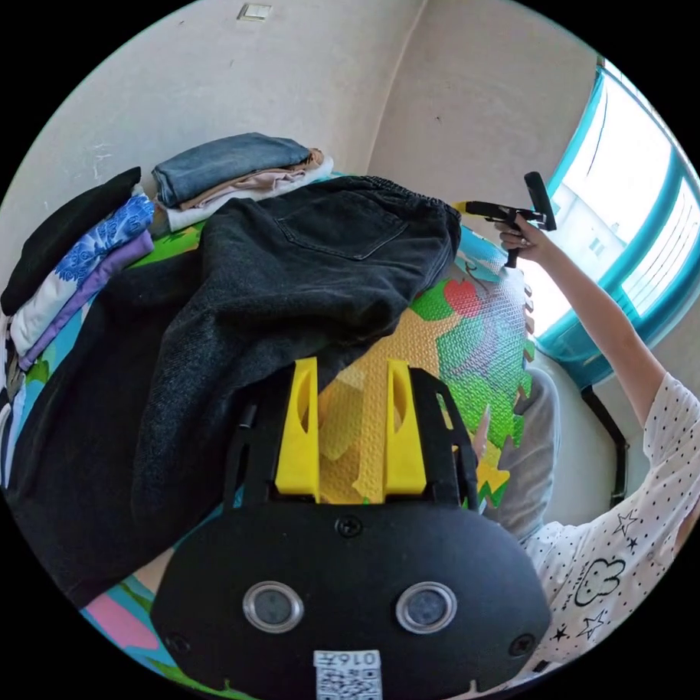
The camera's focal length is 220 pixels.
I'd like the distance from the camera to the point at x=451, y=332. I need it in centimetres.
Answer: Somewhere near 32.7 cm.
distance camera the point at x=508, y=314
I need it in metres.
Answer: It's about 0.386 m away.
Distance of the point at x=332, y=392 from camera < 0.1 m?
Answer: no
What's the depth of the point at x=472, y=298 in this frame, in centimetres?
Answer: Close to 38.8 cm.
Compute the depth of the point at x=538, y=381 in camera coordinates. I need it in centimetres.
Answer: The point at x=538, y=381 sits about 39.8 cm away.
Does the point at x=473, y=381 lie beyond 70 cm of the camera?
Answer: no
